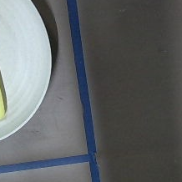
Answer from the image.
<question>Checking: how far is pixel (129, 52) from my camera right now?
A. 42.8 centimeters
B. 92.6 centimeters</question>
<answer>A</answer>
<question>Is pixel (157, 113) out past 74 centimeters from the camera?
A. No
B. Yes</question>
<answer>A</answer>
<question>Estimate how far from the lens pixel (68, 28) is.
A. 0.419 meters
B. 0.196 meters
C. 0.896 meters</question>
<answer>A</answer>
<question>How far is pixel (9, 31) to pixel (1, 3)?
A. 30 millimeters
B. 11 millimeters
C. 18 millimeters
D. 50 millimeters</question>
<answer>A</answer>
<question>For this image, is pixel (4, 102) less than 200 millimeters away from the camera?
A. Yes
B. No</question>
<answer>B</answer>
